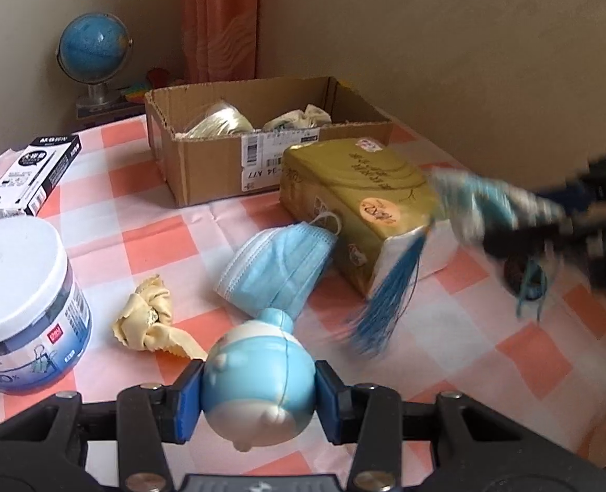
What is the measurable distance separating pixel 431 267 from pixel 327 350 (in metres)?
0.115

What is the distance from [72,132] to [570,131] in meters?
1.332

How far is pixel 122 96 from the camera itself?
1013 millimetres

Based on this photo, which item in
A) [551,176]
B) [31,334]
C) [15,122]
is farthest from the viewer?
[15,122]

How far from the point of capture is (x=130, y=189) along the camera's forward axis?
1.165ft

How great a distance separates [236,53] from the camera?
0.860 metres

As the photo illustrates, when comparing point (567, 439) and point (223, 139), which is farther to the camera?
point (223, 139)

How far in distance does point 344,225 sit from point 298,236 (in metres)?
0.034

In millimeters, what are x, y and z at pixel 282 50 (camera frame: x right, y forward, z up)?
(-36, 801, 443)

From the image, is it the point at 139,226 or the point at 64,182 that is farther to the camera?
the point at 64,182

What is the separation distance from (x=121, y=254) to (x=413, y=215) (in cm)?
22.4

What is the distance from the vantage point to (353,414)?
0.325 feet

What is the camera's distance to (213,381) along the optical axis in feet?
0.396

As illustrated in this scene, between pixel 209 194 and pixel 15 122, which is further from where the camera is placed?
pixel 15 122

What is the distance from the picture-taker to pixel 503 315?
283 millimetres

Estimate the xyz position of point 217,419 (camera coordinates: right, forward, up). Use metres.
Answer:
(-0.028, 0.118, -0.058)

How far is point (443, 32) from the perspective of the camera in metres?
0.438

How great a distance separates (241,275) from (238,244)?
0.062 m

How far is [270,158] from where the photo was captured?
0.341m

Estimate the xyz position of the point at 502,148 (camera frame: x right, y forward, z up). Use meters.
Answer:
(0.244, 0.420, 0.121)

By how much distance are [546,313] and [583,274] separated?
4.33 inches

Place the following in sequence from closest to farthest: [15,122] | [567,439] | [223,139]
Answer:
[567,439] → [223,139] → [15,122]

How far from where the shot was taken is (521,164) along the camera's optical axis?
0.403 meters
